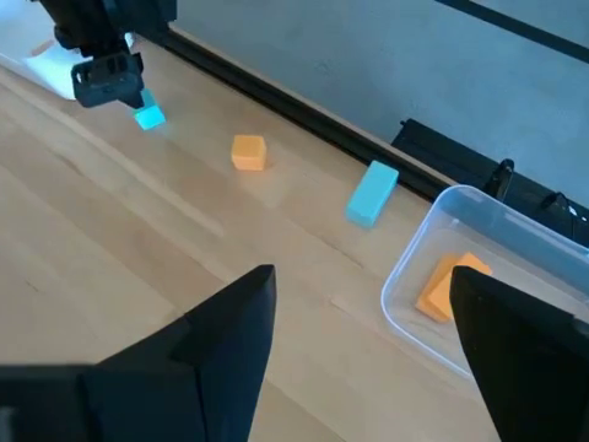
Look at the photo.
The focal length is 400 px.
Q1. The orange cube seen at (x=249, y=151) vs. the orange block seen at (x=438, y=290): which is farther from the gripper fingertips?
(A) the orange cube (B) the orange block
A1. A

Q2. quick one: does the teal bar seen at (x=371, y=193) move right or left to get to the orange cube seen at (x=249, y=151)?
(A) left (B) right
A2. A

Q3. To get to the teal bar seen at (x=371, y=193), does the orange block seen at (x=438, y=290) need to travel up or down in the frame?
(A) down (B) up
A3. B

